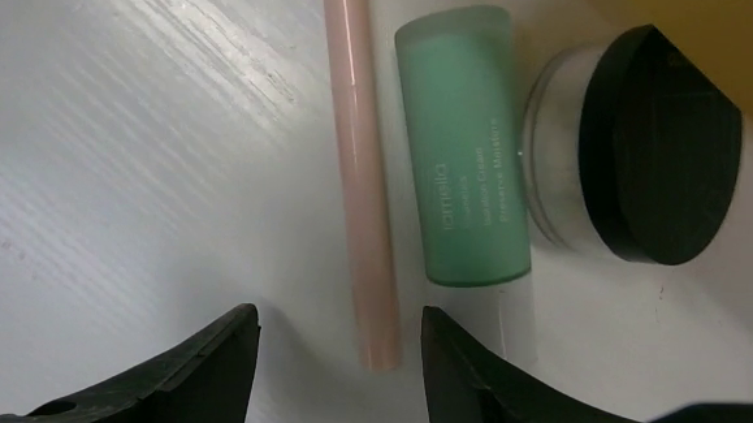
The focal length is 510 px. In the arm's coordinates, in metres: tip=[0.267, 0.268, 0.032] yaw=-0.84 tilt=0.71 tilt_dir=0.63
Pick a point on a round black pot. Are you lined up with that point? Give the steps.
Round black pot: at (639, 146)
Spot straight below the gripper: (335, 303)
Error right in the picture ≈ 0.069 m
Error up in the picture ≈ 0.048 m
Picture right, in the arm's axes = (cos(yaw), sin(yaw)) = (cos(-0.84), sin(-0.84)) = (0.667, -0.745)
Picture up, in the arm's axes = (-sin(yaw), cos(yaw)) = (0.745, 0.667)
Move = error right × picture right + error up × picture up = 0.069 × (0.667, -0.745) + 0.048 × (0.745, 0.667) = (0.082, -0.019) m
New position = tip + move = (0.267, 0.268) + (0.082, -0.019) = (0.349, 0.249) m
Length of the move = √(0.082² + (-0.019)²) = 0.084 m
Lined up (within 0.02 m)? 0.084 ≥ 0.02, so no
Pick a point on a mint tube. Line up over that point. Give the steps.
Mint tube: at (461, 152)
Spot straight below the gripper: (335, 303)
Error right in the picture ≈ 0.031 m
Error up in the picture ≈ 0.047 m
Picture right, in the arm's axes = (cos(yaw), sin(yaw)) = (cos(-0.84), sin(-0.84)) = (0.667, -0.745)
Picture up, in the arm's axes = (-sin(yaw), cos(yaw)) = (0.745, 0.667)
Move = error right × picture right + error up × picture up = 0.031 × (0.667, -0.745) + 0.047 × (0.745, 0.667) = (0.056, 0.008) m
New position = tip + move = (0.267, 0.268) + (0.056, 0.008) = (0.323, 0.276) m
Length of the move = √(0.056² + 0.008²) = 0.057 m
Lined up already (within 0.02 m)? 0.057 ≥ 0.02, so no
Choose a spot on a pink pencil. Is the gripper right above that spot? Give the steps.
Pink pencil: at (366, 204)
Spot straight below the gripper: (335, 303)
Error right in the picture ≈ 0.009 m
Error up in the picture ≈ 0.032 m
Picture right, in the arm's axes = (cos(yaw), sin(yaw)) = (cos(-0.84), sin(-0.84)) = (0.667, -0.745)
Picture up, in the arm's axes = (-sin(yaw), cos(yaw)) = (0.745, 0.667)
Move = error right × picture right + error up × picture up = 0.009 × (0.667, -0.745) + 0.032 × (0.745, 0.667) = (0.030, 0.015) m
New position = tip + move = (0.267, 0.268) + (0.030, 0.015) = (0.297, 0.283) m
Length of the move = √(0.030² + 0.015²) = 0.034 m
Lined up (within 0.02 m)? 0.034 ≥ 0.02, so no
